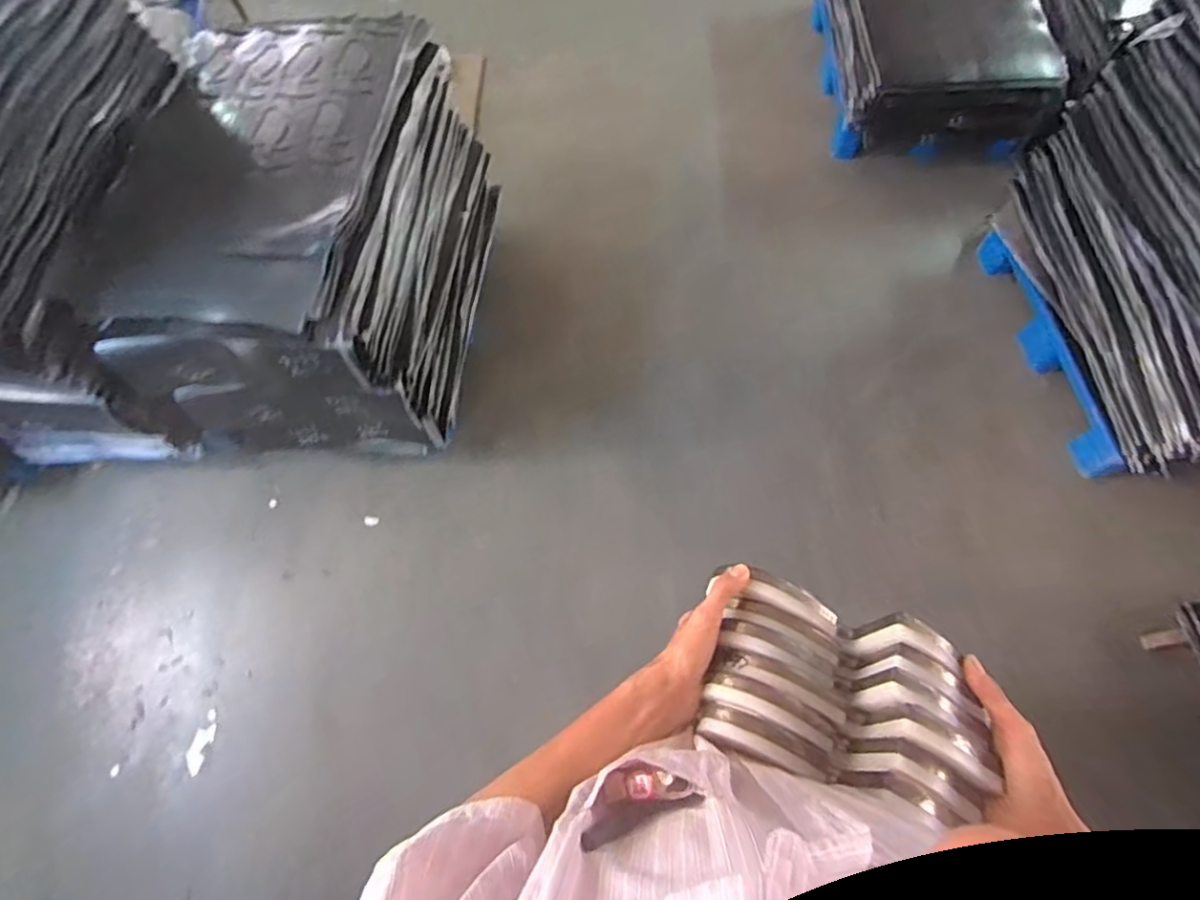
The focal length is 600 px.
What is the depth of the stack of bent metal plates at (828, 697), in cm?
50.0
